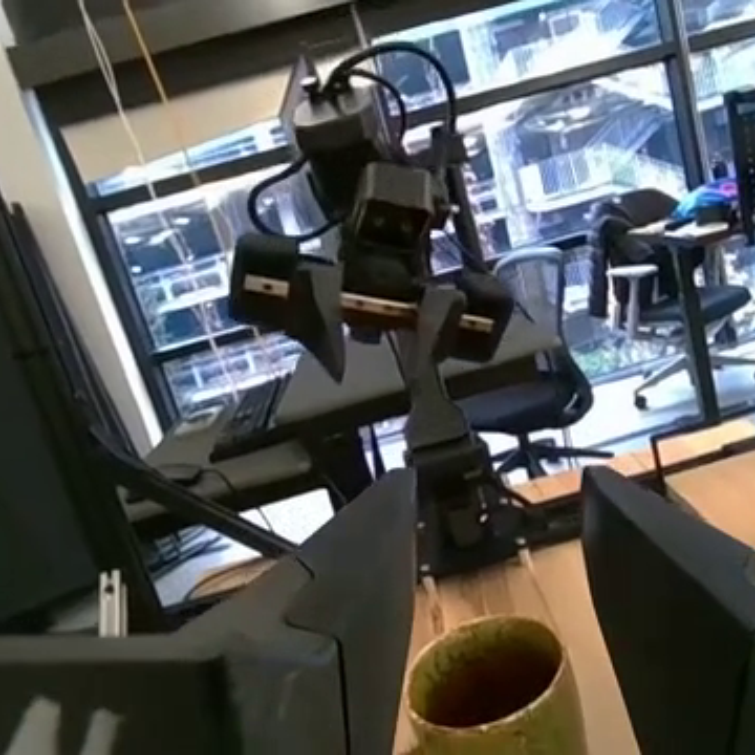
[INFO] distance from camera to the tan mug: 45.3 centimeters
